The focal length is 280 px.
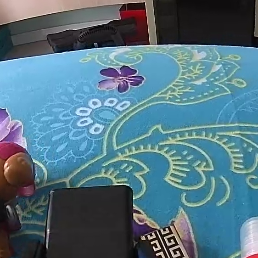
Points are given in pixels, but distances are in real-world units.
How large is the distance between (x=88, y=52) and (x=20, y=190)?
220 millimetres

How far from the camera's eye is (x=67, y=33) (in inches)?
47.99

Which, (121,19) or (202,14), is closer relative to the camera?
(202,14)

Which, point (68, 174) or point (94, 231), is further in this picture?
point (68, 174)

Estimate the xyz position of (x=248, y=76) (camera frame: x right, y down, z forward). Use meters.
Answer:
(0.116, -0.054, 0.253)

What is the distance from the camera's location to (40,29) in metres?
1.55

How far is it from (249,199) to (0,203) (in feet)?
0.48

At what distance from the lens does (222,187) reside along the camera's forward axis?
169 mm

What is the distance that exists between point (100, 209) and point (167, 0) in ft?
4.49

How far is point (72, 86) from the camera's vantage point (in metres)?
0.27

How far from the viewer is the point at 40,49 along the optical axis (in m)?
1.49

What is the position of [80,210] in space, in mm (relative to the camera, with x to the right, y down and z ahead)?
(-21, 36, 118)

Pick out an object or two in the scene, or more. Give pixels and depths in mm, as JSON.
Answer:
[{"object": "black plug charger", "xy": [88, 232], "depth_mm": 109}]

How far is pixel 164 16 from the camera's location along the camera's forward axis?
1315 millimetres

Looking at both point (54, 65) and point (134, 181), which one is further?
point (54, 65)

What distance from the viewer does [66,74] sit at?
0.954 feet

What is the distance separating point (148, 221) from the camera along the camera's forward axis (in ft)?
0.51

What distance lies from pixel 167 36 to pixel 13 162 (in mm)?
1335
